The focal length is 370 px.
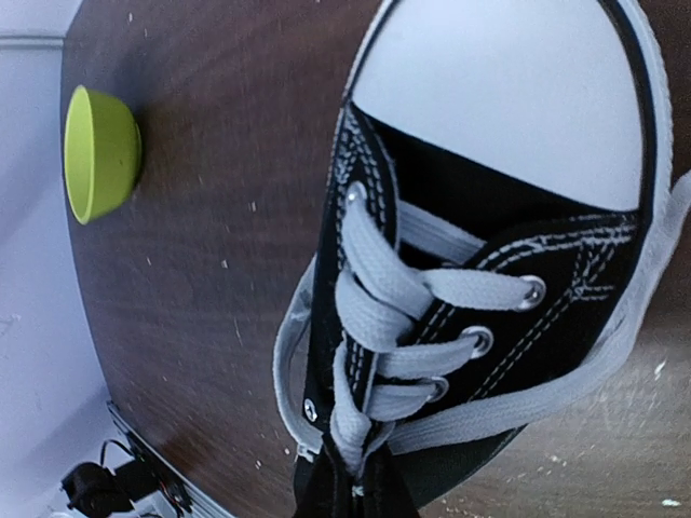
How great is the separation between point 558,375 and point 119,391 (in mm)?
603

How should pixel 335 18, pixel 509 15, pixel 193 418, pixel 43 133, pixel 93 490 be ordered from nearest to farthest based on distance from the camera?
1. pixel 509 15
2. pixel 335 18
3. pixel 193 418
4. pixel 93 490
5. pixel 43 133

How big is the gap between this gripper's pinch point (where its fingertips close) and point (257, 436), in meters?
0.18

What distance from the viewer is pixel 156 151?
0.25 m

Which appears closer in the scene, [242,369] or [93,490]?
[242,369]

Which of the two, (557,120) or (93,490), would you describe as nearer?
(557,120)

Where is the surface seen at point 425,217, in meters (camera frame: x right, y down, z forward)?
(0.017, -0.009, 0.081)

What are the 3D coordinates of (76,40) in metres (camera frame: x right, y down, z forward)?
(-0.422, -0.332, 0.382)

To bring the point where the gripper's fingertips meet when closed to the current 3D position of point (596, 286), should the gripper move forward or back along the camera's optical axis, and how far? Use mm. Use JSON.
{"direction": "back", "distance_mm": 22}

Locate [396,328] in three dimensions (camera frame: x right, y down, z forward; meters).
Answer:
(0.009, 0.015, 0.075)

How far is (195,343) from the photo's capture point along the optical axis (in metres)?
0.26

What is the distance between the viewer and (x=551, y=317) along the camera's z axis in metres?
0.07

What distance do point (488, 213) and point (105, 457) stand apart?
840 mm

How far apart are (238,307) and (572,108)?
20.0 centimetres

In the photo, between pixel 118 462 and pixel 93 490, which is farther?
pixel 118 462

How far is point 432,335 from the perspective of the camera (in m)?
0.08

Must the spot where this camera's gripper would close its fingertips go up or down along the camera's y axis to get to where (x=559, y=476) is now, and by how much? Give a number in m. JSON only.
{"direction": "down", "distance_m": 0.038}

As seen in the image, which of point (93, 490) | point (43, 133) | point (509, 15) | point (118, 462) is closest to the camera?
point (509, 15)

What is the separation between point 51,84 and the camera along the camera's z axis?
0.45m

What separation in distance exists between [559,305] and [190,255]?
0.752ft

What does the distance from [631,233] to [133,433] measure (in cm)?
68.3

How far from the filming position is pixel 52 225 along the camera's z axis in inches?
19.75

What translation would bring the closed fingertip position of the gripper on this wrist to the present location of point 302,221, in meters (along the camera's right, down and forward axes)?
(-0.024, -0.071, 0.079)

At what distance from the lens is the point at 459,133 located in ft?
0.27

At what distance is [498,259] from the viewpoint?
2.85 inches

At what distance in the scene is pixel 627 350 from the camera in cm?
9.5

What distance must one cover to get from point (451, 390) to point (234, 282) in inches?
6.31
